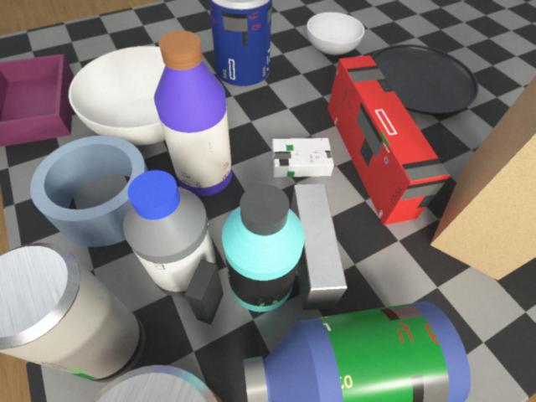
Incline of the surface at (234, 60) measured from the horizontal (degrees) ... 90
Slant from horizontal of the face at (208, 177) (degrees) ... 90
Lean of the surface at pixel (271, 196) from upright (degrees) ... 90
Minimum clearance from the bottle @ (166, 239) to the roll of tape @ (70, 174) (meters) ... 0.032
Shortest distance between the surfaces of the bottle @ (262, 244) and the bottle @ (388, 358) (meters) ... 0.025
